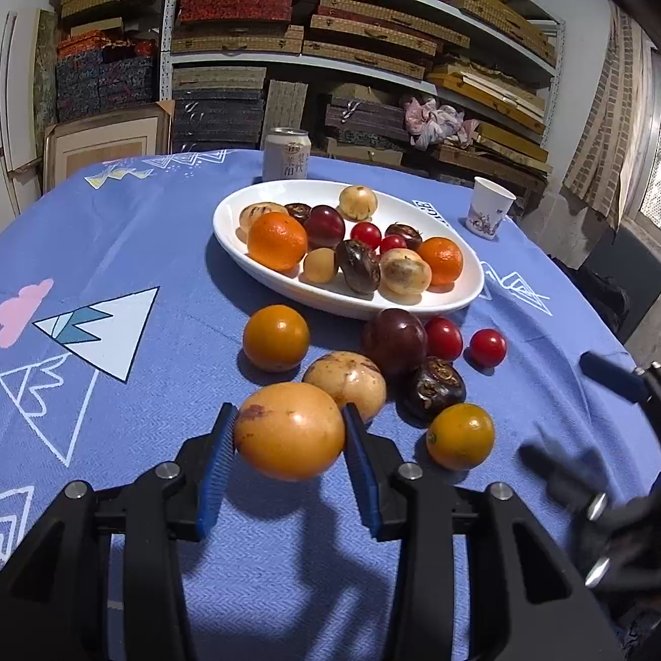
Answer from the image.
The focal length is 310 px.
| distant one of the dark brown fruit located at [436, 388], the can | can |
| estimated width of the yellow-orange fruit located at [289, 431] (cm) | 3.9 |
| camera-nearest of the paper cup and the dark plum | dark plum |
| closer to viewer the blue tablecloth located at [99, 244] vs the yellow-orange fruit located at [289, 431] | yellow-orange fruit |
